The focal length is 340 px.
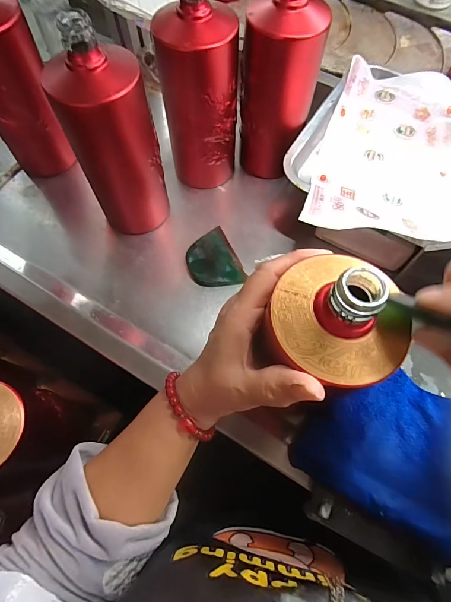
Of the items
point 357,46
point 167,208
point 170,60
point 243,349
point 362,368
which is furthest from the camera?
point 357,46

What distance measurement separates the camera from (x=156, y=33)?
315 mm

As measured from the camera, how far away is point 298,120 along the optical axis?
0.405m

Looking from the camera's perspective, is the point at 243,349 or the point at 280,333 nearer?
the point at 280,333

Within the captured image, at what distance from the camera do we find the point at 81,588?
0.788 ft

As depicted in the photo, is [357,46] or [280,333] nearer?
[280,333]

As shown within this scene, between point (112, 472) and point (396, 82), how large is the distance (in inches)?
22.30

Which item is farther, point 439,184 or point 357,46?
point 357,46

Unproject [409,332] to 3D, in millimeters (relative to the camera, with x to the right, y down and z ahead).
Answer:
(96, 16, 177)

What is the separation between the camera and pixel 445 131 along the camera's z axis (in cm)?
43.4

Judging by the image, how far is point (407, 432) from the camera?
0.301 metres

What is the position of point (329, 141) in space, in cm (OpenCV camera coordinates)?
(12.9, -19.8, 42.1)

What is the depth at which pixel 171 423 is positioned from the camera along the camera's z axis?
25.1 centimetres

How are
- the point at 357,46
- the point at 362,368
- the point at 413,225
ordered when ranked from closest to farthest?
the point at 362,368, the point at 413,225, the point at 357,46

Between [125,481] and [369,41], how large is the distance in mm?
691

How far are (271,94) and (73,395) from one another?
0.463 meters

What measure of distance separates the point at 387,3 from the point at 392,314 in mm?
638

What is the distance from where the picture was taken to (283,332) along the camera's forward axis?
0.626 feet

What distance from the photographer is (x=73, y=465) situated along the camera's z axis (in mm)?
270

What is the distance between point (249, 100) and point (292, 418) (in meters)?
0.344

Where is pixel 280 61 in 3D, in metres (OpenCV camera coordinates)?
(0.056, -0.240, 0.341)

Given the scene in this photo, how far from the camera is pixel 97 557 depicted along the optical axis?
23.7 centimetres

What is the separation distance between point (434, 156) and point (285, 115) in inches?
7.67
